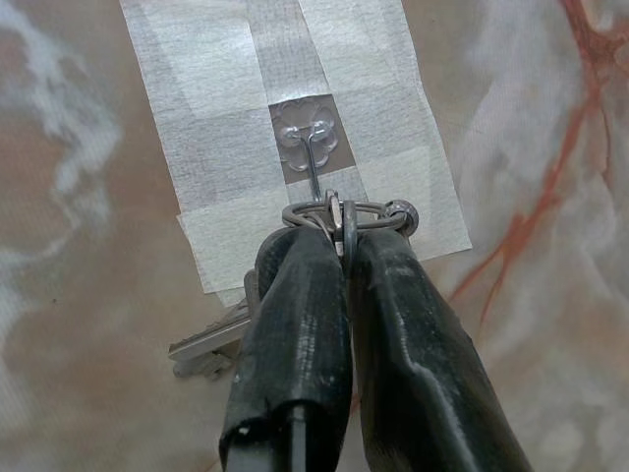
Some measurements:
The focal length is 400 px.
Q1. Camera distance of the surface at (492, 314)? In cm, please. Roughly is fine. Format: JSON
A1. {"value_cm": 16}

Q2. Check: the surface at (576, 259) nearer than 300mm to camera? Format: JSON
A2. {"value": true}

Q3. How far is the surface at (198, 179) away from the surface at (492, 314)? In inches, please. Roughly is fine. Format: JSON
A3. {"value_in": 5}

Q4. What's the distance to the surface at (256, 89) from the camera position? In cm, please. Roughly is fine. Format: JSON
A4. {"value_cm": 12}

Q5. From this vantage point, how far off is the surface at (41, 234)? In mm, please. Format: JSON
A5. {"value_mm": 111}

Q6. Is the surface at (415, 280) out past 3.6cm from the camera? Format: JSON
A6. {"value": true}

